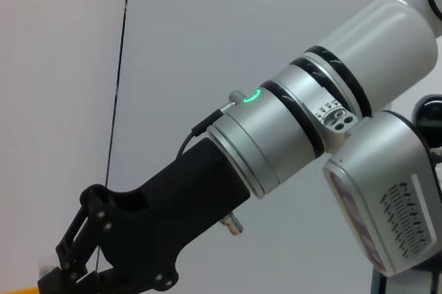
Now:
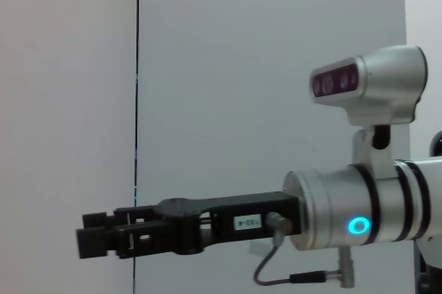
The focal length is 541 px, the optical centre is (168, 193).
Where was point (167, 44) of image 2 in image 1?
out of view
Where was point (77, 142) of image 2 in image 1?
[57, 51]
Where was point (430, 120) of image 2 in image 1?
[418, 85]
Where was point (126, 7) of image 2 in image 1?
out of view
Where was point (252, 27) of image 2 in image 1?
out of view
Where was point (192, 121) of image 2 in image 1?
[178, 46]
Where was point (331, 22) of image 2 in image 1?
out of view
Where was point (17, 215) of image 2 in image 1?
out of view
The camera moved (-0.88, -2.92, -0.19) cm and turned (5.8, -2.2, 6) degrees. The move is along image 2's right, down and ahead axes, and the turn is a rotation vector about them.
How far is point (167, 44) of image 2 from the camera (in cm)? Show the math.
Match in image 1: out of view, so can't triangulate
Depth: about 86.9 cm
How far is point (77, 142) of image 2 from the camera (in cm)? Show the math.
Match in image 1: (57, 51)
Lens distortion: small
With the camera's turn undone = (57, 51) rotated by (-5.8, 2.2, -6) degrees = (69, 120)
Shift in y = 120 - 142 = -22 px
Pixels from centre = 120 - 193 = -73 px
Depth = (focal length * move down - pixels from centre * move ahead) / shift = (541 * (-2.92) - (-73) * (-0.19)) / (-22) = (-1579.72 - 13.87) / (-22) = -1593.59 / (-22) = 72.4 cm
